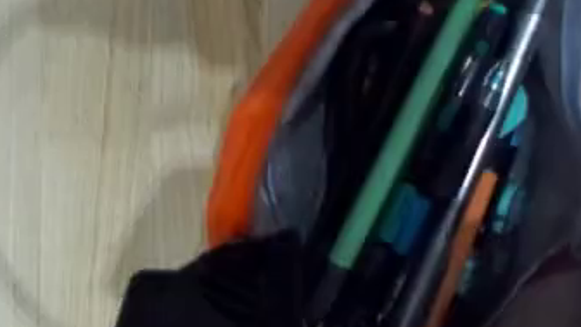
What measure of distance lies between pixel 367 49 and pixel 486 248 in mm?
87

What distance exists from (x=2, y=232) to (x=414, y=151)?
0.589 ft

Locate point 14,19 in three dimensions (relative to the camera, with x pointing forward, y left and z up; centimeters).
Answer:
(26.8, 11.4, 5.9)

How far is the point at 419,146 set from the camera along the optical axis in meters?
0.231

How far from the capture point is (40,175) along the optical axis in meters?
0.273

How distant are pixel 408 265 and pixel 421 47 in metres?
0.080

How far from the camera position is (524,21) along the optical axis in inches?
8.88

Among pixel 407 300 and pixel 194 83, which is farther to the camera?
pixel 194 83

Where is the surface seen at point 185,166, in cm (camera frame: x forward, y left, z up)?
(27.4, 4.5, -0.2)

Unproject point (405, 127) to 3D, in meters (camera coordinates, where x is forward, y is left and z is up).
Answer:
(0.228, -0.042, 0.013)

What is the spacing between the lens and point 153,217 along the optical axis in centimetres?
27.5

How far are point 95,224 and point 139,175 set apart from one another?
2.9 centimetres

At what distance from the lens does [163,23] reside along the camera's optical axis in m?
0.269

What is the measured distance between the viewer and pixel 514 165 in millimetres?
226

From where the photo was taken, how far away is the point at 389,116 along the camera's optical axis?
0.774ft

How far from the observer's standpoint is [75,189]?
0.899 ft

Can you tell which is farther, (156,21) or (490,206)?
(156,21)

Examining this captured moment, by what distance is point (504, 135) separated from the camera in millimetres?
226

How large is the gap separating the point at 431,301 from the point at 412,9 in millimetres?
108

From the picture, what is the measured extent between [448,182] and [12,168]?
0.182 meters

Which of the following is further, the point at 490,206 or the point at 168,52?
the point at 168,52
